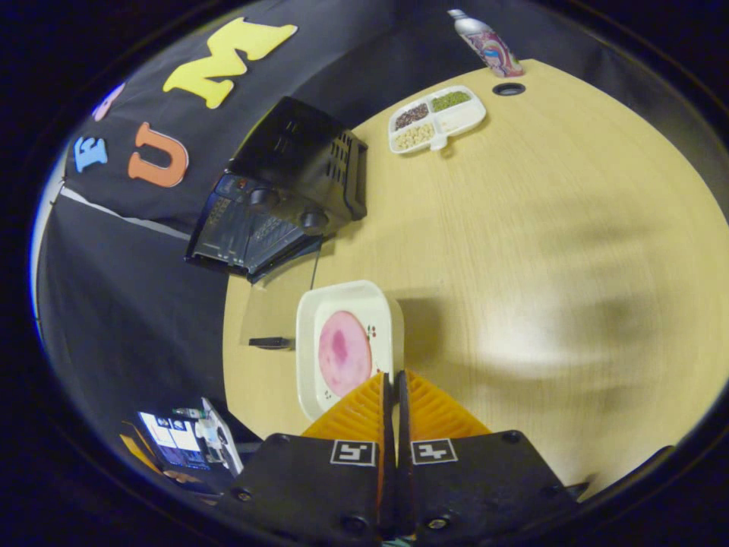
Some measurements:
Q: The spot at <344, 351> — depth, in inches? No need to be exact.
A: approx. 7 in
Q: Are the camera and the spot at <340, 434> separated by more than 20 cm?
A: no
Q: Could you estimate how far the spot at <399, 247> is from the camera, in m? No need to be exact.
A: approx. 0.28 m
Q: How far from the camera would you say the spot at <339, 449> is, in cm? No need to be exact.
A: approx. 6 cm
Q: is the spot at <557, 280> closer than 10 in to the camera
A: yes
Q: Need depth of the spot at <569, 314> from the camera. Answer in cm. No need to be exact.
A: approx. 14 cm
